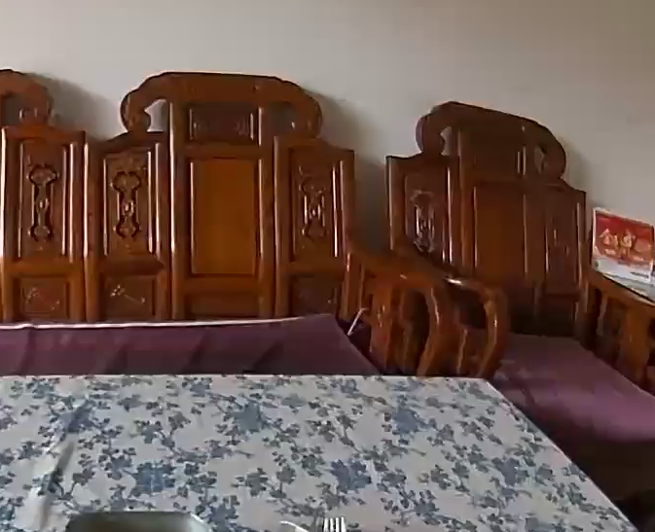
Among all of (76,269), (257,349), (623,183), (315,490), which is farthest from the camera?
(623,183)

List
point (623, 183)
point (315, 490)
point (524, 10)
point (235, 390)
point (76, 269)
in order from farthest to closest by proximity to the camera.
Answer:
point (623, 183)
point (524, 10)
point (76, 269)
point (235, 390)
point (315, 490)

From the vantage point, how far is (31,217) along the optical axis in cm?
139.9

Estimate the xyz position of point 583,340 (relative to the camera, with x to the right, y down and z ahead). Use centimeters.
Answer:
(82.2, 18.3, 177.8)

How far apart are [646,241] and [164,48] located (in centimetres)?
162.0

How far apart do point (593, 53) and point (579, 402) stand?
1248 mm

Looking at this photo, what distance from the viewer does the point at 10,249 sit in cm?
137.8

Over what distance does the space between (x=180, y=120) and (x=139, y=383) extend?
2.881 ft

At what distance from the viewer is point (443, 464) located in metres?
0.73

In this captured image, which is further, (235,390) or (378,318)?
(378,318)

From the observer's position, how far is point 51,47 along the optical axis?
1419 millimetres

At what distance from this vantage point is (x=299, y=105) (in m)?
1.58

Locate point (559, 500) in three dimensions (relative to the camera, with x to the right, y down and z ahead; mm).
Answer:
(309, 268, 682)

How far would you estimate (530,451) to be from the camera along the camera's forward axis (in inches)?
31.61

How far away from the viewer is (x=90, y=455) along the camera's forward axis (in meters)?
0.63

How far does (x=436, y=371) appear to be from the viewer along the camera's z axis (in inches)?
43.84

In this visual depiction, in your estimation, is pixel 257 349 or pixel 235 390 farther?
pixel 257 349

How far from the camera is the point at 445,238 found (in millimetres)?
1710

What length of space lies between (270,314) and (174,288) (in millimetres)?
258

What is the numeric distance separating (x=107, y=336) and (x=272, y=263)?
1.558 ft

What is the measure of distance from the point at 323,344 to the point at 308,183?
0.46m

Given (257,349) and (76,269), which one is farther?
(76,269)

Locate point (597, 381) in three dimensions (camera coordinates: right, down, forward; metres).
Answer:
(0.697, 0.241, 1.399)
